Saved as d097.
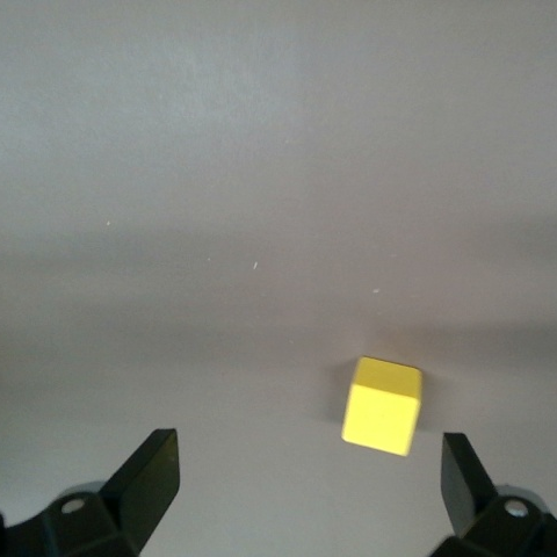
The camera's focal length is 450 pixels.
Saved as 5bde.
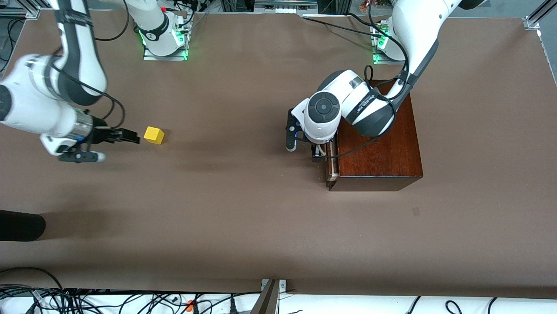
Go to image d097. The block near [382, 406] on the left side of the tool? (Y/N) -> N.
